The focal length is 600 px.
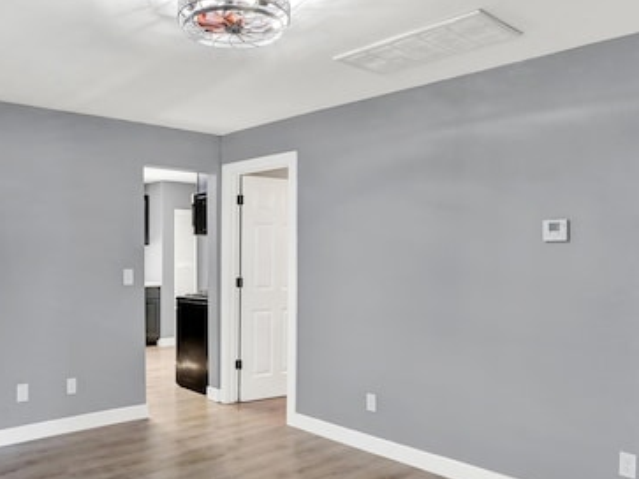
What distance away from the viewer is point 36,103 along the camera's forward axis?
4202 mm

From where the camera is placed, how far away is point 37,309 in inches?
166

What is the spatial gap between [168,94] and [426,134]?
5.75 ft

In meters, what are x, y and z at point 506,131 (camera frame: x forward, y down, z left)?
(3.65, -0.62, -1.06)

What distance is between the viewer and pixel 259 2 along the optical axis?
240 centimetres

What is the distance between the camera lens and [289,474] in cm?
373

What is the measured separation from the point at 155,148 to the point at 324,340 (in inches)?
84.7

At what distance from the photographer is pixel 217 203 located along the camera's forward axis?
552cm

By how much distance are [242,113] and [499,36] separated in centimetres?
214

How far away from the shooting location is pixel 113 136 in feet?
15.6

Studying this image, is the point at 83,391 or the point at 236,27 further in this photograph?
the point at 83,391

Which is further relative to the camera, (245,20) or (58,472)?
(58,472)

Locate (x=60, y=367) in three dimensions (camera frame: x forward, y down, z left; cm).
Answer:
(433, 98, 198)

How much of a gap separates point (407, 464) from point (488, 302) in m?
1.23

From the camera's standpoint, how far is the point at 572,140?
3384 mm

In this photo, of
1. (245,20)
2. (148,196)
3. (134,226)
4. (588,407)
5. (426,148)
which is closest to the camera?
(245,20)

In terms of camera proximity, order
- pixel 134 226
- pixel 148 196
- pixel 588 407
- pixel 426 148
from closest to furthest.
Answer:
1. pixel 588 407
2. pixel 426 148
3. pixel 134 226
4. pixel 148 196

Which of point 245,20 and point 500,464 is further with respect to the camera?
point 500,464

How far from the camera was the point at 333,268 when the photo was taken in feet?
15.0

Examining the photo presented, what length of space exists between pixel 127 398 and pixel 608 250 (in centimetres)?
359

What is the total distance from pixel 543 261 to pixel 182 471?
2.49 m

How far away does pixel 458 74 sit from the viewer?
3.85m

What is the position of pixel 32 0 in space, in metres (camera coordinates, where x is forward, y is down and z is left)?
(2.50, -1.03, 1.24)
